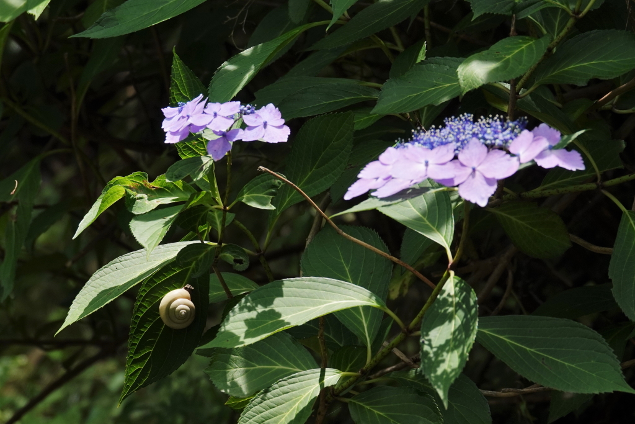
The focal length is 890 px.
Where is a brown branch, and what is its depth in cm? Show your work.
Location: (345, 234)
Opposite edges: (259, 166), (433, 287)
Size in pixels = √((433 - 259)² + (287 - 166)²) = 212 px
True size ≈ 14.6 cm
Distance from the camera = focal length × true size / size in pixels = 890 × 14.6 / 212 = 61.3 cm
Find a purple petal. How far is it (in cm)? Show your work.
Location: (392, 187)
Opposite edges: (373, 195), (410, 180)
Size in pixels = √((410 - 373)² + (195 - 180)²) = 40 px
True size ≈ 2.3 cm
Distance from the camera = focal length × true size / size in pixels = 890 × 2.3 / 40 = 51.2 cm
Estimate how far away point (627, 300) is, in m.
0.634
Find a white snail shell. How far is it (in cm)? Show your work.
Location: (177, 309)
Opposite edges: (177, 288), (177, 329)
Size in pixels = 329 - 288 = 41 px
True size ≈ 3.0 cm
Distance from the camera = focal length × true size / size in pixels = 890 × 3.0 / 41 = 65.1 cm
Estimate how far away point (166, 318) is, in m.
0.663
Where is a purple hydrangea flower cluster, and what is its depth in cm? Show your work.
Location: (468, 160)
Opposite edges: (358, 175), (578, 153)
Size in pixels = √((578 - 358)² + (175 - 153)²) = 221 px
True size ≈ 12.9 cm
Distance from the camera = focal length × true size / size in pixels = 890 × 12.9 / 221 = 52.0 cm
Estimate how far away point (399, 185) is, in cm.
51.7
